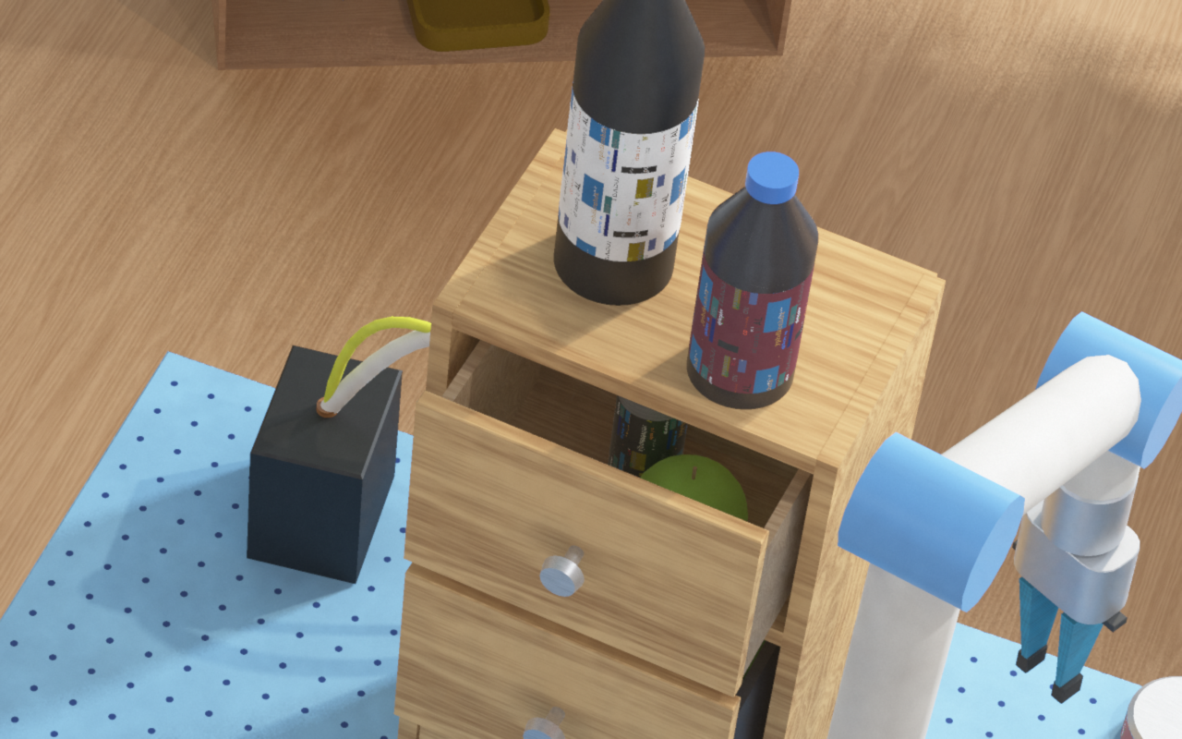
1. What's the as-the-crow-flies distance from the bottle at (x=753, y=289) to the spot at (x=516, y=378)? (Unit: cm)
29
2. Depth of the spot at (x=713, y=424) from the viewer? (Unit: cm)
248
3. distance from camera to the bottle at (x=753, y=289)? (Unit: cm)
240
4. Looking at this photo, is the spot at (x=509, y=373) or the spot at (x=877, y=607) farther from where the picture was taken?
spot at (x=509, y=373)
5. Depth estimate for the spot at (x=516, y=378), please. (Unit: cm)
265
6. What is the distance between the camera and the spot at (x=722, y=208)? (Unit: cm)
241
